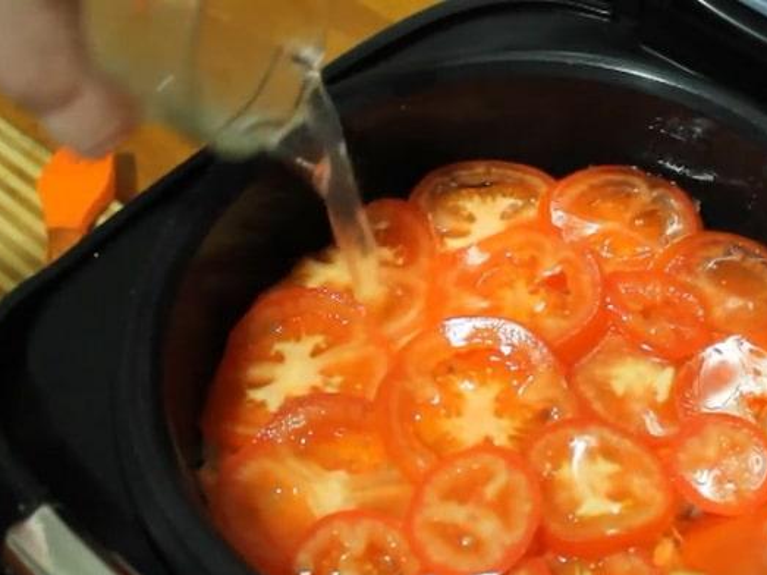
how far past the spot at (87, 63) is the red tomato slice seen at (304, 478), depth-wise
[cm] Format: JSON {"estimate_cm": 8.4}
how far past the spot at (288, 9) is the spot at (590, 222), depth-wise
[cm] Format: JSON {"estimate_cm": 10.9}
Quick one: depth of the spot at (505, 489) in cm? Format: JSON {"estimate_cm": 61.5}
